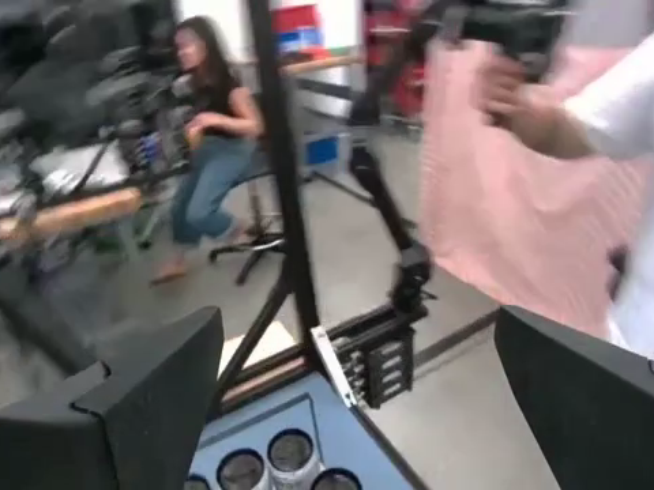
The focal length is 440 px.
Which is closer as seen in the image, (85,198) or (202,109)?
(85,198)

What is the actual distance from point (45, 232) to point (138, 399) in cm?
196.9

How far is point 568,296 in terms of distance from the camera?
73.00 inches

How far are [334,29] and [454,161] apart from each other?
2070mm

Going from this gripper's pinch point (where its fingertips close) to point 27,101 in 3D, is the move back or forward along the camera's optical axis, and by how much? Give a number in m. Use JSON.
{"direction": "forward", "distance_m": 0.253}

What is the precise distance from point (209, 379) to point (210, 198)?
2384 mm

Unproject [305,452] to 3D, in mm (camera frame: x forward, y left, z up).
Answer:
(517, 25, -246)

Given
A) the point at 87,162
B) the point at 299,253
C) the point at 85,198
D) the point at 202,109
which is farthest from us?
the point at 202,109

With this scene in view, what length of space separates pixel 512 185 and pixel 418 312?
1264mm

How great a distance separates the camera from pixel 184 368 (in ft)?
0.270

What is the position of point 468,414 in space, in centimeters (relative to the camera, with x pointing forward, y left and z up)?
(168.4, -53.8, -64.9)

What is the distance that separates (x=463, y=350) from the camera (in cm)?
198.4

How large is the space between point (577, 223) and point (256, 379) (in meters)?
1.463

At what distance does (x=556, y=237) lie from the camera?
1.828 m

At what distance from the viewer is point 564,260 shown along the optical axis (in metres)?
1.824

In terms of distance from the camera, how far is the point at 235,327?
7.507 ft

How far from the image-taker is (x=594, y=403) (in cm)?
7.4

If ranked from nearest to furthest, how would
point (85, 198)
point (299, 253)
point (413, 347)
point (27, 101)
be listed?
point (27, 101) → point (299, 253) → point (413, 347) → point (85, 198)

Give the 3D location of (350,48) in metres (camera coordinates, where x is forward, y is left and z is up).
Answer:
(3.728, -0.199, 1.663)

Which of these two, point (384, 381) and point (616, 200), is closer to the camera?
point (384, 381)

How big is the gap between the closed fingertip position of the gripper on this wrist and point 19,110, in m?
0.388

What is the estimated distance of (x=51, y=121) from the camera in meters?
0.371

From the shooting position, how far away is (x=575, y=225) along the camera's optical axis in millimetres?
1737

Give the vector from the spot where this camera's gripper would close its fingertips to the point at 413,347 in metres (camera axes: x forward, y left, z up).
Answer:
(0.855, -0.180, -0.205)

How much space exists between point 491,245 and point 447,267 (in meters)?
0.401

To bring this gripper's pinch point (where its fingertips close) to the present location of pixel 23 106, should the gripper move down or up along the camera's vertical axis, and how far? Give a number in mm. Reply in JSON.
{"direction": "up", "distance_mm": 136}

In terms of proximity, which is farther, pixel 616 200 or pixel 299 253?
pixel 616 200
